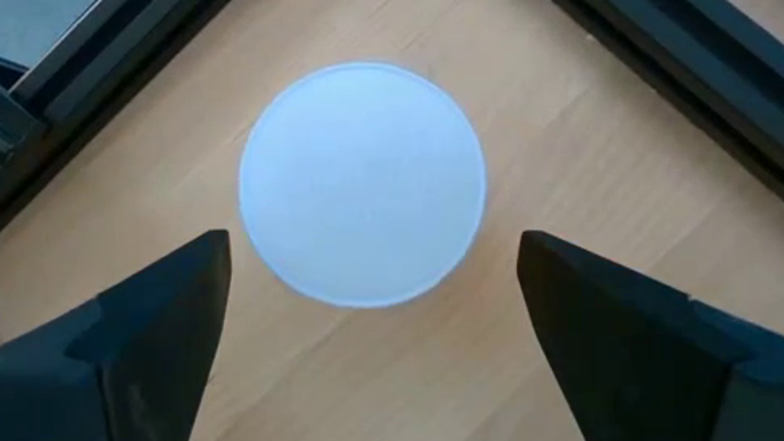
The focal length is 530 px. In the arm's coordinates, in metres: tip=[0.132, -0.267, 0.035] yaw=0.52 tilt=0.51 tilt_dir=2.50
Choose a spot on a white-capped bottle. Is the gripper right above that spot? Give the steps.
White-capped bottle: at (363, 184)
Where the gripper would land: (384, 246)
Offset right in the picture ≈ -0.002 m
Offset up in the picture ≈ 0.013 m
Picture right, in the arm's axes = (cos(yaw), sin(yaw)) = (cos(0.52), sin(0.52)) = (0.868, 0.497)
Picture up, in the arm's axes = (-sin(yaw), cos(yaw)) = (-0.497, 0.868)
Move = offset right × picture right + offset up × picture up = -0.002 × (0.868, 0.497) + 0.013 × (-0.497, 0.868) = (-0.008, 0.010) m
Goal = tip + move = (0.132, -0.267) + (-0.008, 0.010) = (0.124, -0.257) m
Distance to move = √((-0.008)² + 0.010²) = 0.013 m
Lined up (within 0.02 m)? 0.013 < 0.02, so yes
